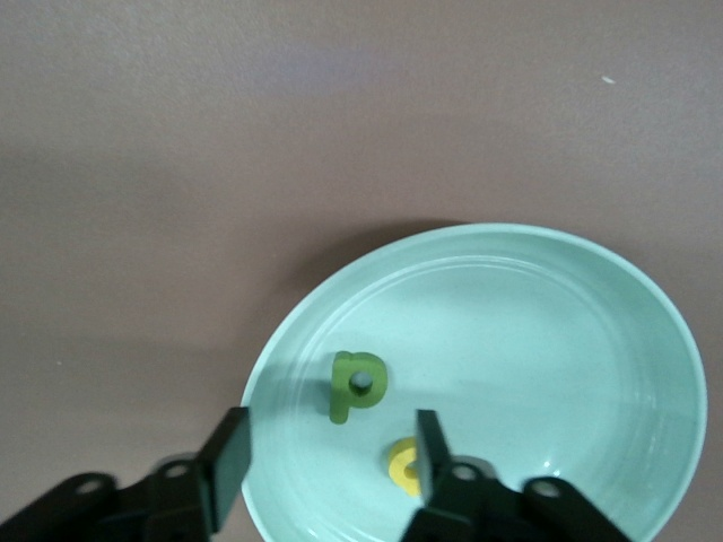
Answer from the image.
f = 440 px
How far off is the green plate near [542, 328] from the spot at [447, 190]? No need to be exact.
roughly 7 cm
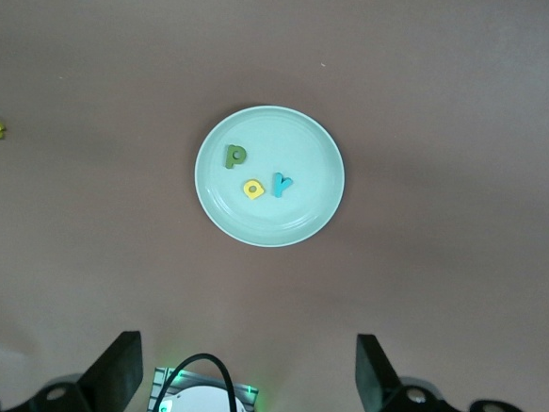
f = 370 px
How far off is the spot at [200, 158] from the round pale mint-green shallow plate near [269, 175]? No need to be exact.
roughly 10 cm
